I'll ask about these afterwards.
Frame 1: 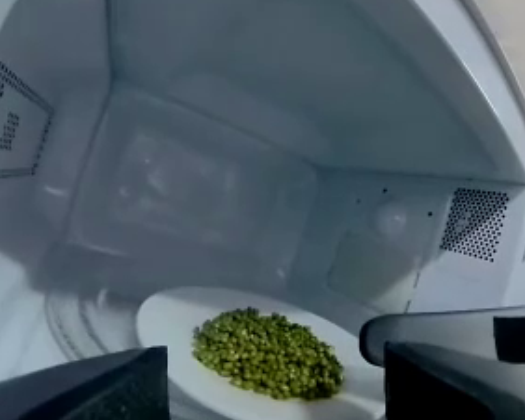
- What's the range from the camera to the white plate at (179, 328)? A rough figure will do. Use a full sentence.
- The camera is separated from the white plate at (179, 328) by 151 mm.
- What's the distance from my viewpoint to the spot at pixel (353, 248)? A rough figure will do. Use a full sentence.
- Relative to the camera, the spot at pixel (353, 248) sits at a depth of 299 mm.
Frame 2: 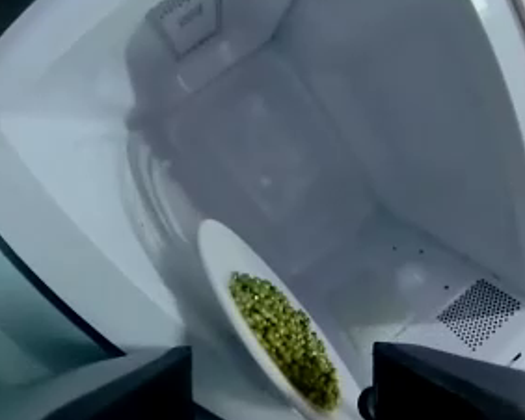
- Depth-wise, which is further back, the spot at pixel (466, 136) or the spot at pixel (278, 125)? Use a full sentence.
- Comparing how far the spot at pixel (466, 136) and the spot at pixel (278, 125) are from the camera, the farther is the spot at pixel (278, 125).
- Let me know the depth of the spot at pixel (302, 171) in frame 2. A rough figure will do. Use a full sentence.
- The spot at pixel (302, 171) in frame 2 is at a depth of 367 mm.
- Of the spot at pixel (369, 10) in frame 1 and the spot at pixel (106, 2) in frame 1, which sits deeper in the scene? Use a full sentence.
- Of the spot at pixel (369, 10) in frame 1 and the spot at pixel (106, 2) in frame 1, the one sitting further away is the spot at pixel (106, 2) in frame 1.
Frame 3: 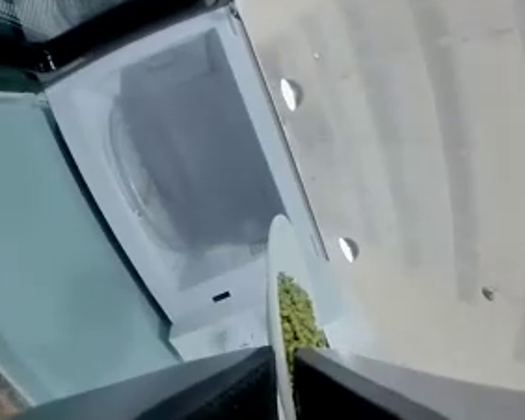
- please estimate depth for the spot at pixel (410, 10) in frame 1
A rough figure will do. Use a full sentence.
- Looking through the camera, the spot at pixel (410, 10) in frame 1 is about 76 mm away.
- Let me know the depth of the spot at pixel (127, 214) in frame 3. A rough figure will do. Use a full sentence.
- The z-distance from the camera to the spot at pixel (127, 214) in frame 3 is 333 mm.
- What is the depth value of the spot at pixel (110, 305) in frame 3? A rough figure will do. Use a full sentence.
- The estimated depth of the spot at pixel (110, 305) in frame 3 from the camera is 291 mm.
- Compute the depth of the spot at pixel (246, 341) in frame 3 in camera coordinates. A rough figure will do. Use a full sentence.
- Seen from the camera, the spot at pixel (246, 341) in frame 3 lies at a depth of 349 mm.
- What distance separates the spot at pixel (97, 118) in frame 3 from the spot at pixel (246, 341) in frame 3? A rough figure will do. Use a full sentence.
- Measured point to point, the spot at pixel (97, 118) in frame 3 and the spot at pixel (246, 341) in frame 3 are 342 mm apart.
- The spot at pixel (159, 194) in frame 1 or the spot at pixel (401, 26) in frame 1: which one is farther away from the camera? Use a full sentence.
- Between the spot at pixel (159, 194) in frame 1 and the spot at pixel (401, 26) in frame 1, the object deeper in the scene is the spot at pixel (159, 194) in frame 1.
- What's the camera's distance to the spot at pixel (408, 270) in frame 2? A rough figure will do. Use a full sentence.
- The spot at pixel (408, 270) in frame 2 is at a depth of 271 mm.
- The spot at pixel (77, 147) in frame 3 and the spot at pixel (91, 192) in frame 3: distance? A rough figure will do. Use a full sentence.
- Measured point to point, the spot at pixel (77, 147) in frame 3 and the spot at pixel (91, 192) in frame 3 are 55 mm apart.
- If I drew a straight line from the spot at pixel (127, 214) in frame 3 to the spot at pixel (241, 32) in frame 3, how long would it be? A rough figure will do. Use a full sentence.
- The real-world distance between the spot at pixel (127, 214) in frame 3 and the spot at pixel (241, 32) in frame 3 is approximately 252 mm.
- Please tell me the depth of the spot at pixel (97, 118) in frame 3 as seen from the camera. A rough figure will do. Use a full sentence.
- Along the camera's viewing axis, the spot at pixel (97, 118) in frame 3 is 319 mm out.
